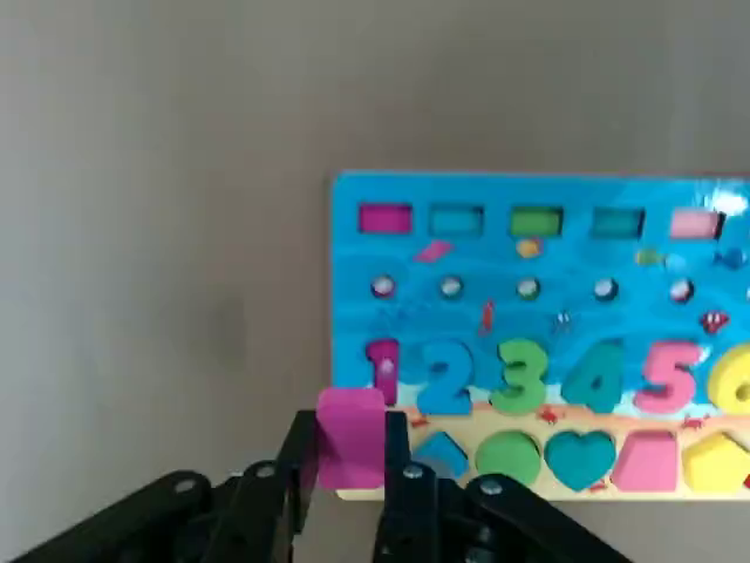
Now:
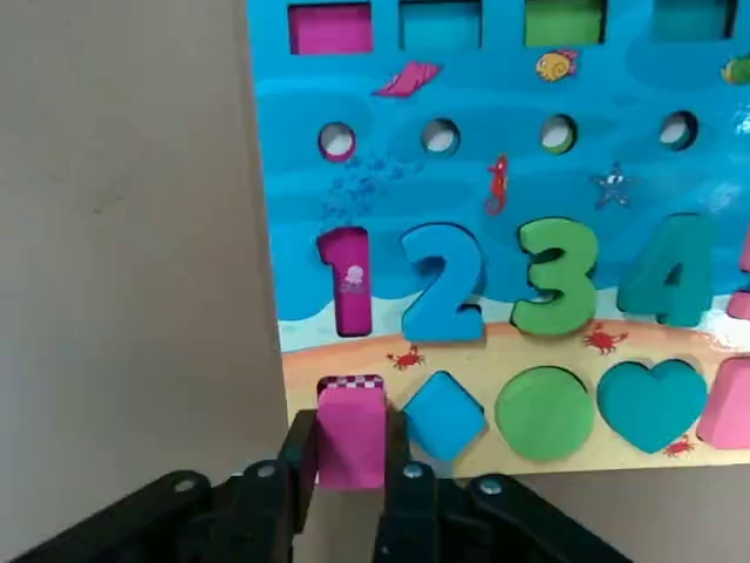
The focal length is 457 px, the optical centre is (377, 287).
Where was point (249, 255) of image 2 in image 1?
[317, 349]
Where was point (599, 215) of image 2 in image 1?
[553, 337]
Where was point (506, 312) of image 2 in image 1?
[487, 396]
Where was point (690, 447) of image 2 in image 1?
[605, 488]
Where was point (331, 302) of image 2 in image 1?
[370, 384]
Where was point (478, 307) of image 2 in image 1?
[468, 392]
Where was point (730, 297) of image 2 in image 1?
[635, 394]
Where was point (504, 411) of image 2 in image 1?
[481, 459]
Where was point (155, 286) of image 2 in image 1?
[251, 366]
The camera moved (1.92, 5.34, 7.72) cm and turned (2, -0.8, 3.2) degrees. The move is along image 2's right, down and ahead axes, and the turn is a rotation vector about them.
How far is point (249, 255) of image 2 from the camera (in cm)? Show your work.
In image 1: (317, 349)
Lens distortion: small
Corrected for the turn = (317, 349) rotated by (-2, 0.8, -3.2) degrees = (327, 368)
Shift in y = 368 - 255 = 113 px
Pixels from centre = 368 - 287 = 81 px
Depth = (focal length * move down - pixels from centre * move ahead) / shift = (457 * 5.34 - 81 * 7.72) / 113 = (2440.38 - 625.32) / 113 = 1815.06 / 113 = 16.1 cm
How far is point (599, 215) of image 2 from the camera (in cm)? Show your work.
In image 1: (553, 337)
Lens distortion: small
Corrected for the turn = (553, 337) rotated by (-2, 0.8, -3.2) degrees = (564, 343)
Shift in y = 343 - 215 = 128 px
Pixels from centre = 343 - 287 = 56 px
Depth = (focal length * move down - pixels from centre * move ahead) / shift = (457 * 5.34 - 56 * 7.72) / 128 = (2440.38 - 432.32) / 128 = 2008.06 / 128 = 15.7 cm
